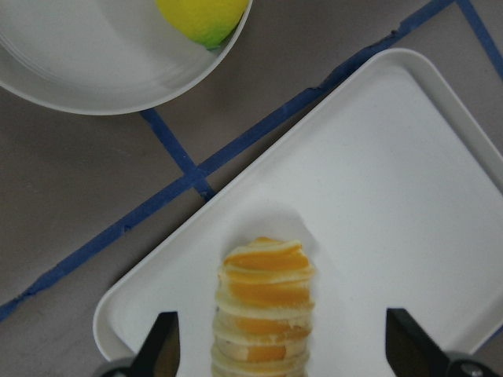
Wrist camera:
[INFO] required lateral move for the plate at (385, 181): right
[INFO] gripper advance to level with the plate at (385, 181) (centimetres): 11.6
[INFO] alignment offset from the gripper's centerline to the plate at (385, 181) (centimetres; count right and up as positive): 8.5, 5.1
